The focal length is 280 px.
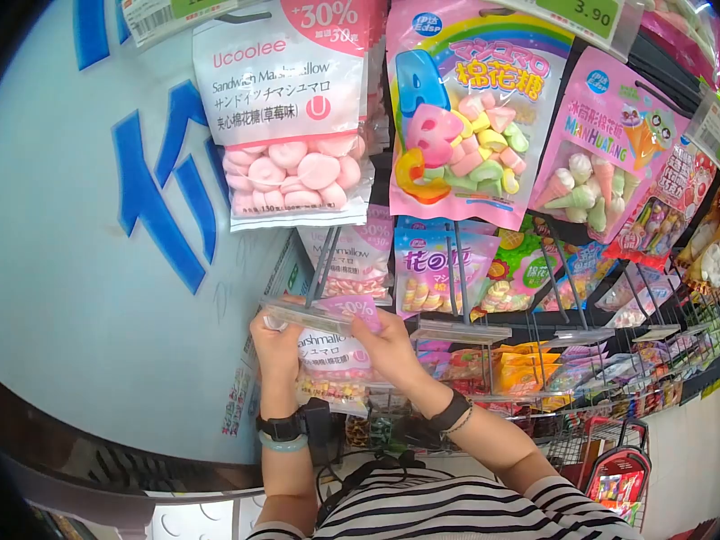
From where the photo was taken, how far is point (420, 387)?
29.6 cm

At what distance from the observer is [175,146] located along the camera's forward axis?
179mm

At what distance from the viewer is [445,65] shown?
0.171 metres

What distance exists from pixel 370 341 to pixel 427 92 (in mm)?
259

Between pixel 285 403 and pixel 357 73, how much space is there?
1.217 feet

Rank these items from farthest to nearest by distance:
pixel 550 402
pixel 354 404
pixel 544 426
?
pixel 544 426 > pixel 550 402 > pixel 354 404

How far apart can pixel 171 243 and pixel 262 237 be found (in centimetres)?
17.4

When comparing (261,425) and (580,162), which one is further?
(261,425)

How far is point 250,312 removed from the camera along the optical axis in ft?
1.146

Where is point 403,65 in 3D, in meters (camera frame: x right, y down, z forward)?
(0.033, -0.169, 0.181)

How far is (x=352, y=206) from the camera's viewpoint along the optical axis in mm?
262

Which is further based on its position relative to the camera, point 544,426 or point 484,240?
point 544,426

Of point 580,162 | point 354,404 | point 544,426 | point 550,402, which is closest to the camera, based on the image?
point 580,162

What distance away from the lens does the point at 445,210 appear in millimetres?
281

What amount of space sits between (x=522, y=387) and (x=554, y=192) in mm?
512

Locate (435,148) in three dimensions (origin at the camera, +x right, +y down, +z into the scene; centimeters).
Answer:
(6.5, -10.8, 22.1)

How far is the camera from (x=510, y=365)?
53.1 cm

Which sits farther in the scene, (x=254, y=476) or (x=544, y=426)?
(x=544, y=426)

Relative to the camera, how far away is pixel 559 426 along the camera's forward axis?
0.864 m

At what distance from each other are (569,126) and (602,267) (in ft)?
1.262

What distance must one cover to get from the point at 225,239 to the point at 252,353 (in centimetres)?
16.6

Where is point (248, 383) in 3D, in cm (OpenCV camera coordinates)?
(-15.9, 15.8, 34.5)

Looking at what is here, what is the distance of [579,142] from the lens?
19.4 cm
